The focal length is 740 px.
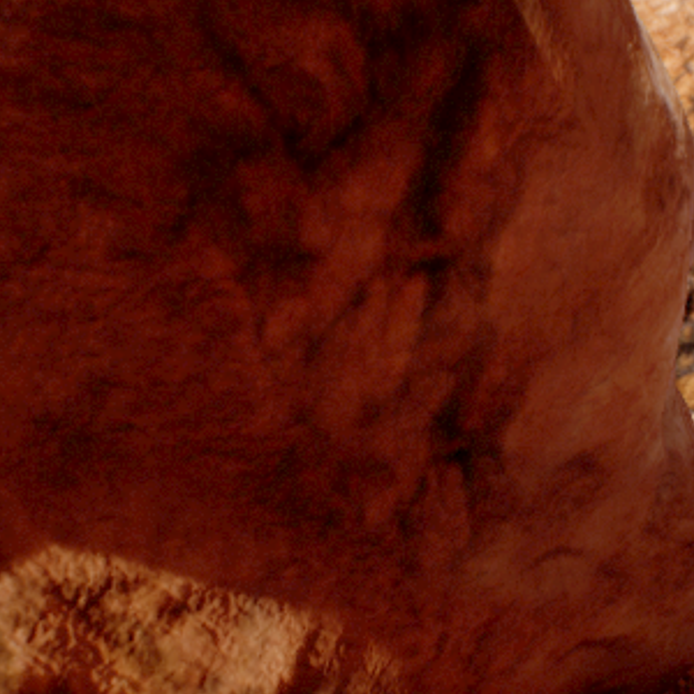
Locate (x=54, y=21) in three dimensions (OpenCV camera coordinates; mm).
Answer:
(-1071, -1188, 3183)

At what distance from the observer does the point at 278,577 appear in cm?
448

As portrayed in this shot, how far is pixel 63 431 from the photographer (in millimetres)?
3928

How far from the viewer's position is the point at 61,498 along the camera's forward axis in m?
3.96

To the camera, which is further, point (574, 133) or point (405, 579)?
point (405, 579)

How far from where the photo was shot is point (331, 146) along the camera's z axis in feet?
12.4

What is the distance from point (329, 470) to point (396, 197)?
65.5 inches

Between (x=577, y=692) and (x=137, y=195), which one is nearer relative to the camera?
(x=137, y=195)

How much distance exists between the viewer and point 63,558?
3962mm

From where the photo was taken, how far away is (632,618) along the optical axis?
7.11m

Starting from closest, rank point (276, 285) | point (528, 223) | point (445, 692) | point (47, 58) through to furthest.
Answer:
point (47, 58)
point (276, 285)
point (528, 223)
point (445, 692)

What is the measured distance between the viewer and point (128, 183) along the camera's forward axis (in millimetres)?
3461

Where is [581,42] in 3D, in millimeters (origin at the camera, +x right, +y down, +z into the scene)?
(1362, -1697, 4371)

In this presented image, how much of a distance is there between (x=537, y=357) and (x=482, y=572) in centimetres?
168

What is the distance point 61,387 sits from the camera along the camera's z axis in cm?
381

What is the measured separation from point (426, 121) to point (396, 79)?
27 centimetres

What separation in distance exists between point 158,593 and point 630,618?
5149mm

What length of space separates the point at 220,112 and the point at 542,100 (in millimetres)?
1782

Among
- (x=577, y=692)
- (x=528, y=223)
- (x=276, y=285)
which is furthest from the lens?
(x=577, y=692)

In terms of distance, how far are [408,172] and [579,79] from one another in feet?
4.07

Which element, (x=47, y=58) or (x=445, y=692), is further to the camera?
(x=445, y=692)

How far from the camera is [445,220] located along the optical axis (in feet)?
13.9

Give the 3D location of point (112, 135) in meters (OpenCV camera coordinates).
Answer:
(-0.94, -0.84, 3.37)
